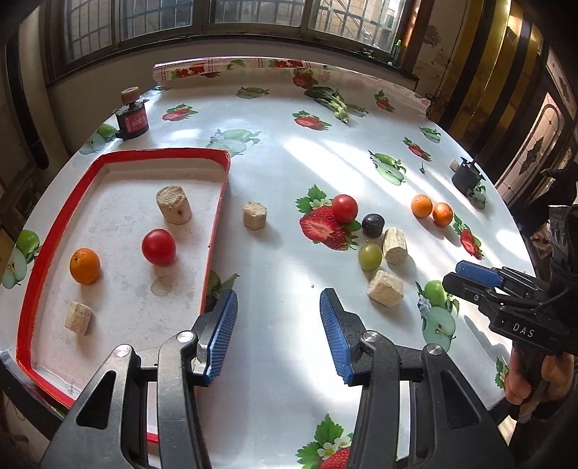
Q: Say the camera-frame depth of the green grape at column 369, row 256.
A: Approx. 20.3 centimeters.
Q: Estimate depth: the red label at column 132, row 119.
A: Approx. 28.4 centimeters.
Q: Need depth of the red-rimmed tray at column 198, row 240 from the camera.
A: Approx. 20.9 centimeters.
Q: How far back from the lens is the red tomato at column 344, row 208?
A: Approx. 23.1 centimeters.
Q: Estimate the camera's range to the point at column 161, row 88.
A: Approx. 43.6 centimeters.
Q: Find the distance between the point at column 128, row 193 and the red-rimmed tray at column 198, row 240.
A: Approx. 12.8 centimeters.
